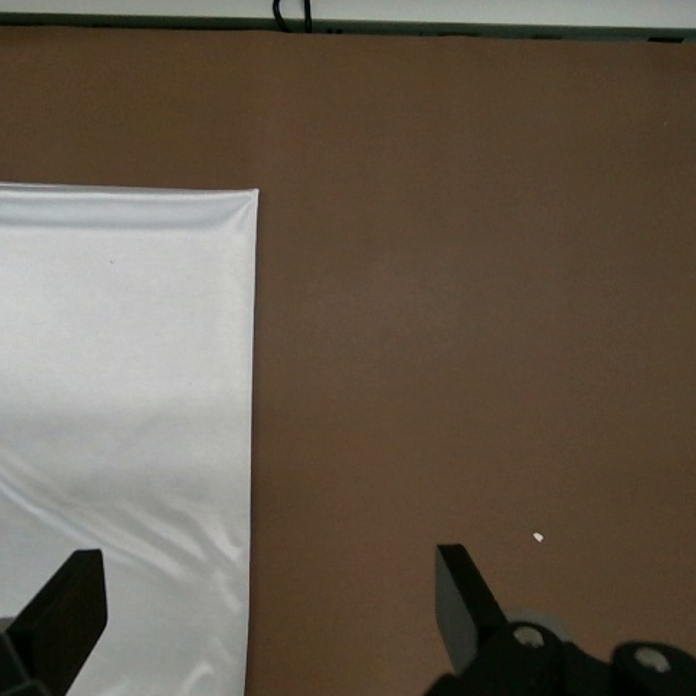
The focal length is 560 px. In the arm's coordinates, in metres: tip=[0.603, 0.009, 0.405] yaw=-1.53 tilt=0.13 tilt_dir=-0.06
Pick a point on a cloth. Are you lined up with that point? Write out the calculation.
Cloth: pixel (29, 363)
Spot straight below the gripper: (290, 416)
Offset right in the image ≈ -0.246 m
Offset up in the image ≈ 0.054 m
Image right, in the arm's axes = (cos(yaw), sin(yaw)) = (cos(-1.53), sin(-1.53)) = (0.041, -0.999)
Image up, in the arm's axes = (-sin(yaw), cos(yaw)) = (0.999, 0.041)
Move = offset right · image right + offset up · image up = -0.246 · (0.041, -0.999) + 0.054 · (0.999, 0.041) = (0.044, 0.248) m
Target = tip + move = (0.603, 0.009) + (0.044, 0.248) = (0.647, 0.257) m
Distance to move = √(0.044² + 0.248²) = 0.252 m
Lined up (within 0.02 m)? 0.252 ≥ 0.02, so no
